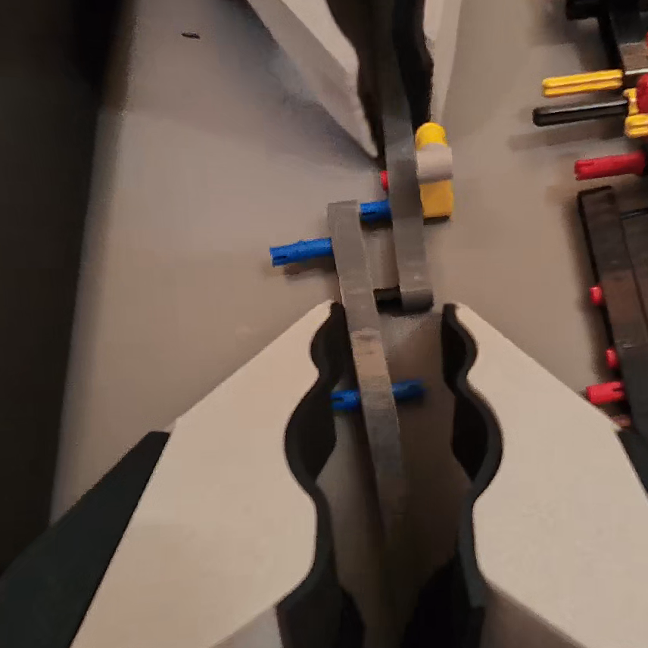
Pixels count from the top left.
Which one is closer up, the surface at x=369, y=530 or the surface at x=377, y=141? Format: JSON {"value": "surface at x=369, y=530"}
how far between the surface at x=523, y=634 and the surface at x=255, y=237
Use cm. Format: JSON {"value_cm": 12.8}
Next: the surface at x=51, y=344 or the surface at x=523, y=634, which is closer to the camera? Format: JSON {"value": "surface at x=523, y=634"}
